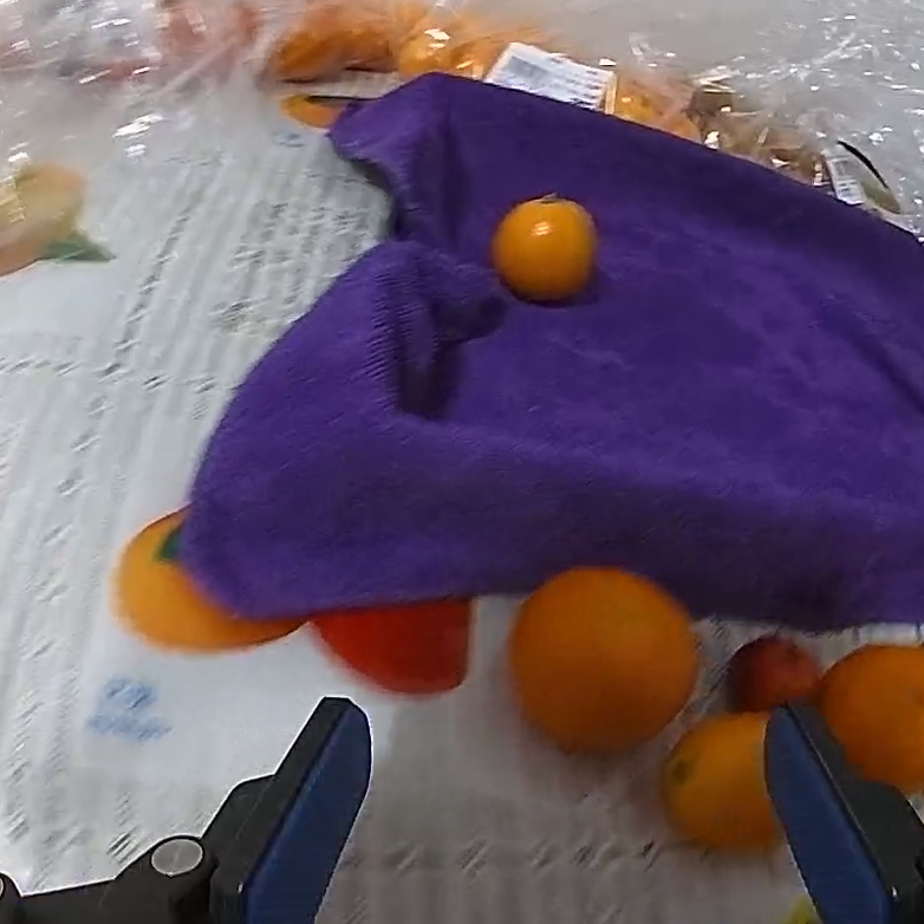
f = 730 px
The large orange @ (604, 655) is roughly 40 millimetres across.
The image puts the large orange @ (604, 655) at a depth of 143 millimetres.
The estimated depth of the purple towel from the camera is 236 millimetres.
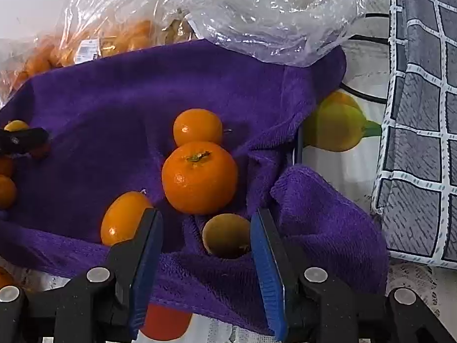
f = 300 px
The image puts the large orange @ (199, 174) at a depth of 156 millimetres.
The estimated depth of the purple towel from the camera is 285 millimetres.
